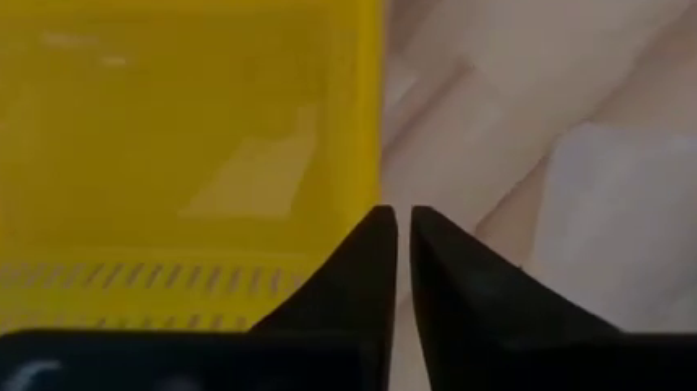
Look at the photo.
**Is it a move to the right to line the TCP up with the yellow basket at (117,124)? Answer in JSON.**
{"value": false}

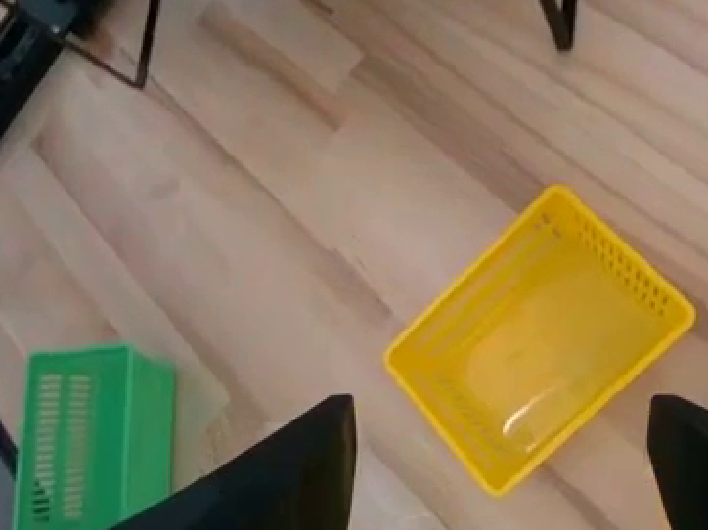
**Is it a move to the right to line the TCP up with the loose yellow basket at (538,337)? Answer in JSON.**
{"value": true}

